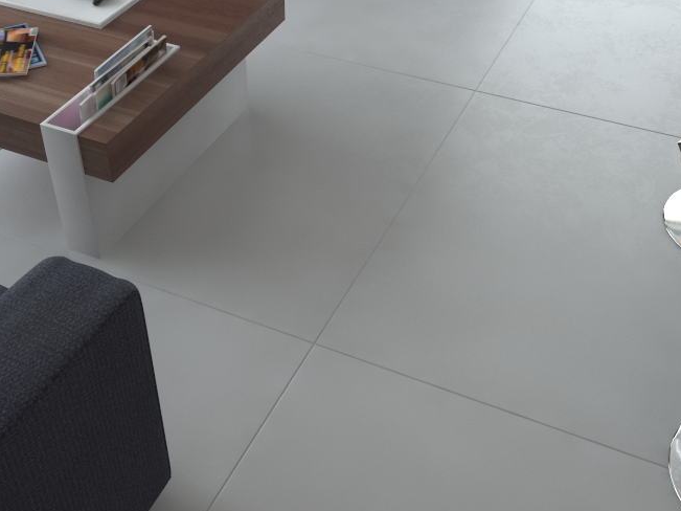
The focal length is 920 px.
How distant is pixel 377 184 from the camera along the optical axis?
7.59 feet

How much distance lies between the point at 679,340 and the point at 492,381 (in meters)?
0.41

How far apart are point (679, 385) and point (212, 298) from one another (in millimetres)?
961

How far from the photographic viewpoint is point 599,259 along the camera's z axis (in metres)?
2.12

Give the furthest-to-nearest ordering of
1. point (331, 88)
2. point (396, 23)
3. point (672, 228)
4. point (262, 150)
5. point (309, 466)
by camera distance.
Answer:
point (396, 23)
point (331, 88)
point (262, 150)
point (672, 228)
point (309, 466)

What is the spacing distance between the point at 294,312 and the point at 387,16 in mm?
1375

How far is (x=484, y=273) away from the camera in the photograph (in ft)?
6.81

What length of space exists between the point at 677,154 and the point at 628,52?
528 mm

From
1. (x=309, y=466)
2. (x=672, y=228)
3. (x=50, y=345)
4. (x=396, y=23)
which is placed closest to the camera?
(x=50, y=345)

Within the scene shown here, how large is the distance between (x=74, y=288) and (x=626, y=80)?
1.93 m

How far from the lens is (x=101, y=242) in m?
2.08

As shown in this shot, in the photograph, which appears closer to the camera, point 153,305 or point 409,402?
point 409,402

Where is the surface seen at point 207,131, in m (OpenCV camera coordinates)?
(-0.35, -0.32, 2.39)

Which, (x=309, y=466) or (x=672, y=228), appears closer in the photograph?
(x=309, y=466)

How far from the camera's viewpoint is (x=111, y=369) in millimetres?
1314

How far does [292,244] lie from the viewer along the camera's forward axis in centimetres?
214

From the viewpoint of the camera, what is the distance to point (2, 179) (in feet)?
7.59

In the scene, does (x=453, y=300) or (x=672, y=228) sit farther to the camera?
(x=672, y=228)

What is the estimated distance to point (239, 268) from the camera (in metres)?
2.08

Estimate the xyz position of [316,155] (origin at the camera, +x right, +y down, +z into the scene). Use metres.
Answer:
(-0.06, -0.26, 2.40)

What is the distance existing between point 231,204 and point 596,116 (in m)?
1.05

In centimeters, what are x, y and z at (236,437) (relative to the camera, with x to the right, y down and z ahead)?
(-19, 34, 174)

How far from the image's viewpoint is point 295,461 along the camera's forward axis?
1699 mm
